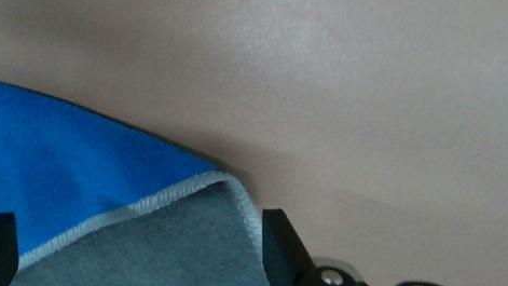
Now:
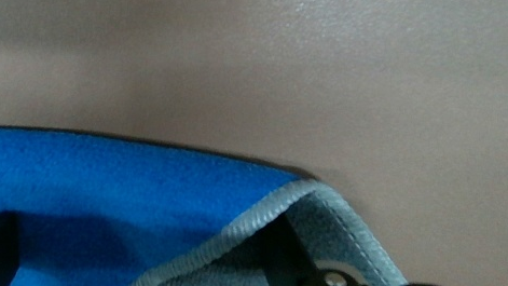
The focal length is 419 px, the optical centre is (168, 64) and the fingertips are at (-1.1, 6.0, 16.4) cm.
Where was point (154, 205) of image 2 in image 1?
[112, 166]
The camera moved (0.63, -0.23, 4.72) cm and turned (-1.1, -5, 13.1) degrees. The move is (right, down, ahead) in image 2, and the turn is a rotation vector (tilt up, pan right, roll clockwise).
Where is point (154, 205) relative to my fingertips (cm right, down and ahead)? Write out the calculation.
In image 1: (112, 166)
Lens distortion: small
Without the rotation = (112, 166) rotated by (1.1, 5, -13.1) degrees = (172, 163)
Parallax in y = 163 - 205 = -42 px
Pixels from centre = 163 - 64 = 99 px
Depth = (focal length * move down - pixels from centre * move ahead) / parallax = (419 * (-0.23) - 99 * 4.72) / (-42) = (-96.37 - 467.28) / (-42) = -563.65 / (-42) = 13.4 cm
Right of the camera = (x - centre x) * depth / focal length = (154 - 168) * 13.4 / 419 = -0.4 cm
Down from the camera = (y - centre y) * depth / focal length = (205 - 64) * 13.4 / 419 = 4.5 cm
From the fingertips = (right, down, depth) - fingertips = (-0.4, 4.5, 13.4) - (-1.1, 6.0, 16.4) = (0.7, -1.5, -3.0) cm
Between the fingers? maybe
